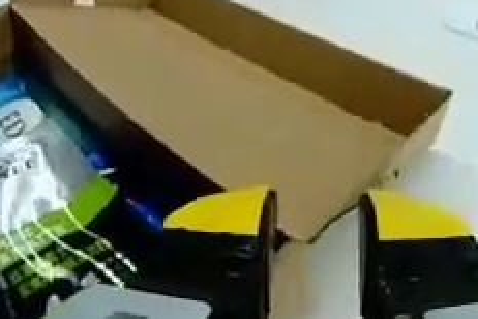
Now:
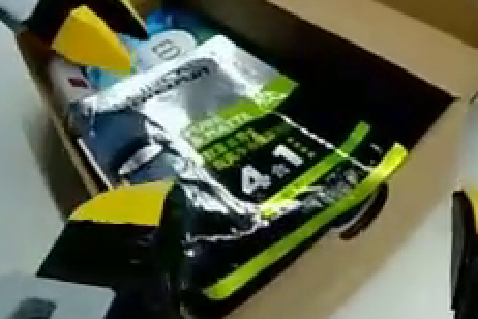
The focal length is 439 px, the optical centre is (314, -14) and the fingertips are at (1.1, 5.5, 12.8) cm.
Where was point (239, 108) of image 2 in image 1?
[51, 220]
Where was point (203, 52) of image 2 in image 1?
[30, 140]
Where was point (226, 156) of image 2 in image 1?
[31, 281]
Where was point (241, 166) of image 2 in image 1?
[46, 295]
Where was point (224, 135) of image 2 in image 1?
[32, 253]
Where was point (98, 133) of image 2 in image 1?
out of view
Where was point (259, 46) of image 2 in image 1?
[96, 128]
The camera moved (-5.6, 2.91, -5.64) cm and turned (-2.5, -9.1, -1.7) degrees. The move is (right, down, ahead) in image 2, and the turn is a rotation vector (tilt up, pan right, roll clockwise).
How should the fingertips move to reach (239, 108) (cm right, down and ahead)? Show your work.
Same point in image 1: (51, 220)
Lens distortion: too large to triangulate
Depth by eye ~ 23.4 cm
Right of the camera ~ -4.2 cm
Down from the camera ~ 6.8 cm
From the fingertips = (right, down, depth) - fingertips = (-4.2, 6.8, 23.4) - (1.1, 5.5, 12.8) = (-5.3, 1.3, 10.6) cm
Between the fingers? no
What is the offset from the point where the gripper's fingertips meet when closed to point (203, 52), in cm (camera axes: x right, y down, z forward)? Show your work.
Same point in image 1: (30, 140)
Lens distortion: too large to triangulate
Depth by eye ~ 28.3 cm
Right of the camera ~ -7.4 cm
Down from the camera ~ 4.4 cm
From the fingertips = (right, down, depth) - fingertips = (-7.4, 4.4, 28.3) - (1.1, 5.5, 12.8) = (-8.5, -1.1, 15.5) cm
Between the fingers? no
